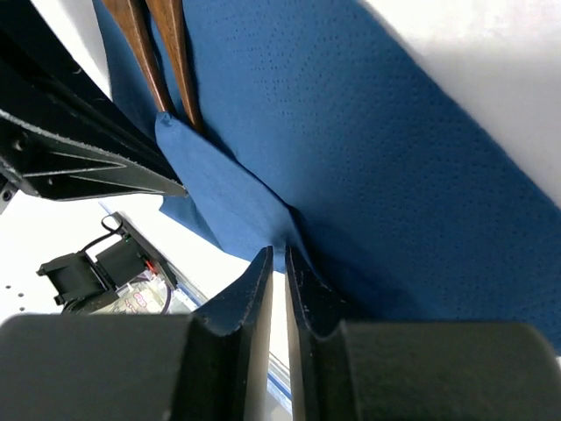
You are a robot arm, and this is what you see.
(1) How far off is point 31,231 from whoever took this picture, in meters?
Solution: 0.713 meters
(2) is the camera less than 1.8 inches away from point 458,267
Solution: No
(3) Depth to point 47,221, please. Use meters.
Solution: 0.730 meters
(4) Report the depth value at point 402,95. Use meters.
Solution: 0.075 meters
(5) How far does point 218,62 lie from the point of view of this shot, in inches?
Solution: 4.5 inches
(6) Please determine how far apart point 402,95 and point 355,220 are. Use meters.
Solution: 0.044 meters
